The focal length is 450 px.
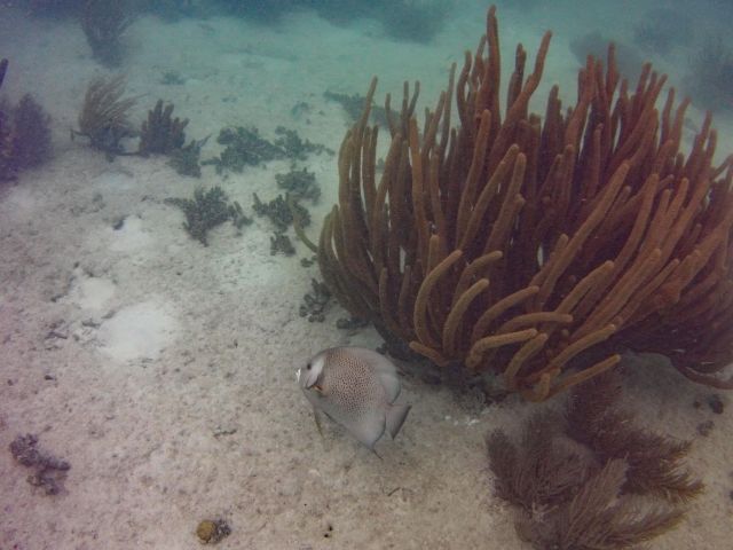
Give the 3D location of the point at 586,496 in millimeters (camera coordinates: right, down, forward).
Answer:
(1090, 1095, 2201)

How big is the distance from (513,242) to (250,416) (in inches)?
80.8

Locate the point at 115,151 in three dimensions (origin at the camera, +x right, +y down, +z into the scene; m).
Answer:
(-3.57, -1.75, 6.33)

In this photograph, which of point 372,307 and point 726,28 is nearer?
point 372,307

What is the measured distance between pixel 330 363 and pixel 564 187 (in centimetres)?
156

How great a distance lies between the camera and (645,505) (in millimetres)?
2518

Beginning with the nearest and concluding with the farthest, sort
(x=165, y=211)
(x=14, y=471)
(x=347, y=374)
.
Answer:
(x=347, y=374) < (x=14, y=471) < (x=165, y=211)

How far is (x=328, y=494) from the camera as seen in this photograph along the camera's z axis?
258cm

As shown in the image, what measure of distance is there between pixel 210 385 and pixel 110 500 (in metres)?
0.89

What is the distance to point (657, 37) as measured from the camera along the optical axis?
62.1ft

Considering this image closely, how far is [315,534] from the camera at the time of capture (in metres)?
2.42

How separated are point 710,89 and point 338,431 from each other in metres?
15.6

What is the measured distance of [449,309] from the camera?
264 centimetres

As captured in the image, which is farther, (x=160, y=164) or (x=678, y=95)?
(x=678, y=95)

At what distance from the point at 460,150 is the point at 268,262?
95.4 inches

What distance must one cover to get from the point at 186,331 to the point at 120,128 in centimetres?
453

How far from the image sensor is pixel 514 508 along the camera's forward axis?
8.19ft

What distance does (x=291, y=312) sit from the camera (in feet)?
12.6

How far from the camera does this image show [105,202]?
529 centimetres

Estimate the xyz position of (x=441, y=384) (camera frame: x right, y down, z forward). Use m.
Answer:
(0.52, 0.76, 3.08)

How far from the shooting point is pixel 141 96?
28.9 feet

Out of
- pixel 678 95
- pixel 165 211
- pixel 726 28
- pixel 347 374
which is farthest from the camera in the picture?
pixel 726 28
